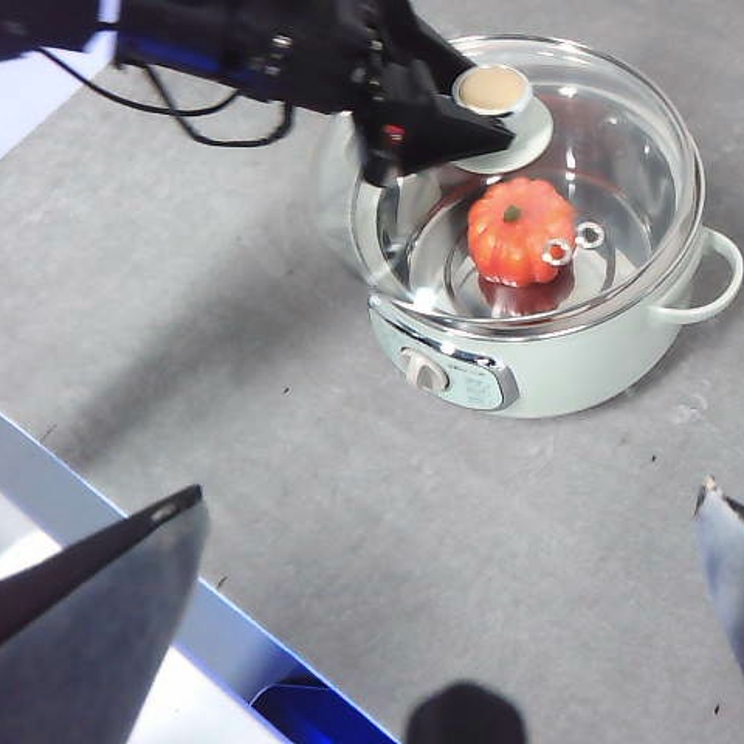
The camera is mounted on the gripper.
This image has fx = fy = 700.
Query: Where would you grab the orange pumpkin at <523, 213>, its left or right side, to pull it in toward the middle of the image?
Result: left
Query: If a pan meant to centre the orange pumpkin went the right way but far too far, which edge of the view would the orange pumpkin drift toward, left or right?
Result: left
Query: For the shiny pot bowl at <540, 349> to come early in a sideways sweep across the picture, which side should the sweep start on, left or right?
Result: right
